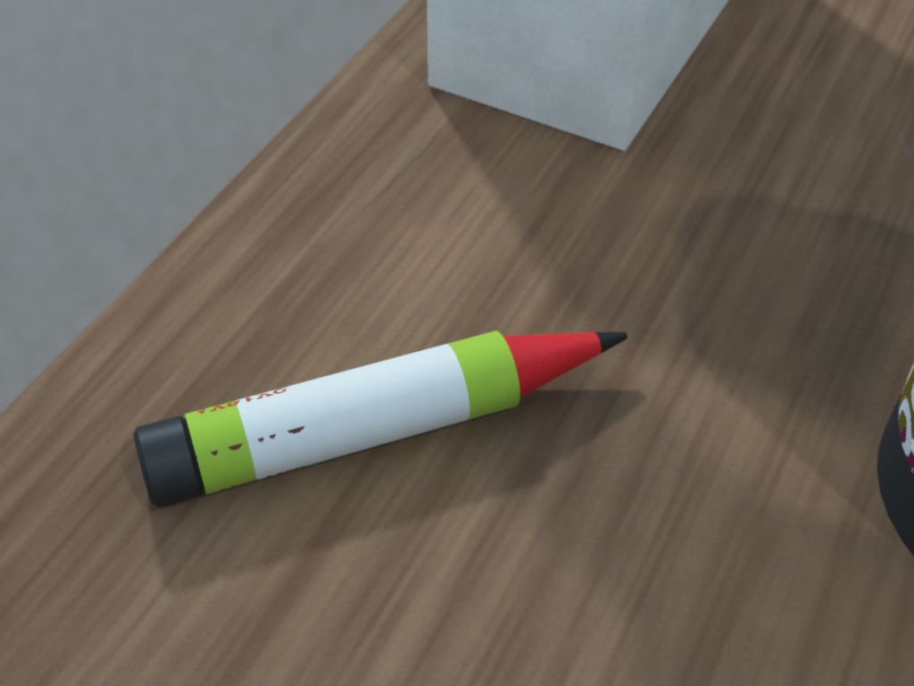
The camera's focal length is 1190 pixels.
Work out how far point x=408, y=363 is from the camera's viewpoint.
22.8 centimeters
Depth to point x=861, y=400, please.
24.3 centimeters
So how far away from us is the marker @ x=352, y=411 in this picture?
22.3 centimeters
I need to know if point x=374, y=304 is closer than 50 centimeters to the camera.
yes
